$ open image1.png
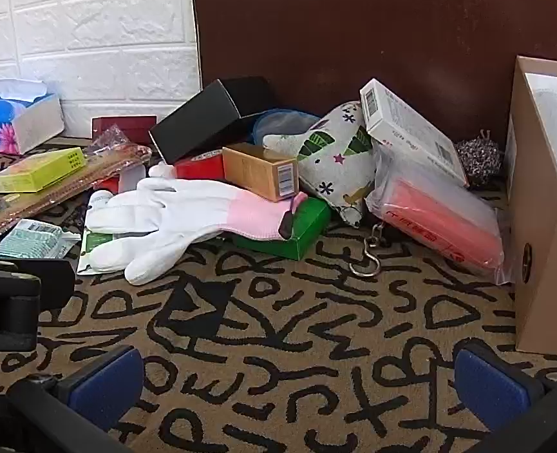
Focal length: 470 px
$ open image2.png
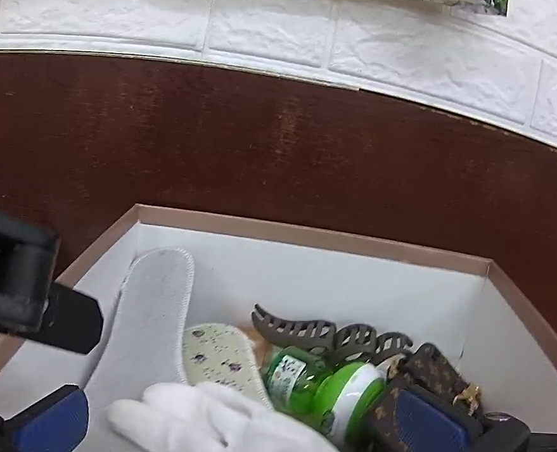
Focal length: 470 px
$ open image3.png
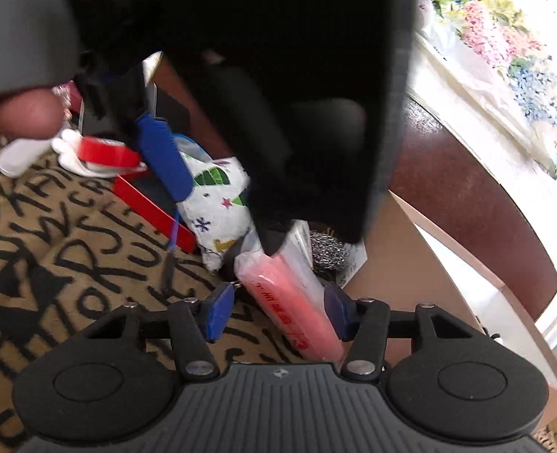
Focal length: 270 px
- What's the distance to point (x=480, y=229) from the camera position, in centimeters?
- 33.2 centimeters.
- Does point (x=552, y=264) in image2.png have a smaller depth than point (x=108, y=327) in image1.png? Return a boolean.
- False
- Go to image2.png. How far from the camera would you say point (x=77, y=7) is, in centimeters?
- 36.0 centimeters.
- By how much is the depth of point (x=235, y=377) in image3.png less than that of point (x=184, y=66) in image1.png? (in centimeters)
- 50.6 centimeters.
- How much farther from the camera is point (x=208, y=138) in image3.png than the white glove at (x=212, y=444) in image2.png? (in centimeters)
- 11.5 centimeters.
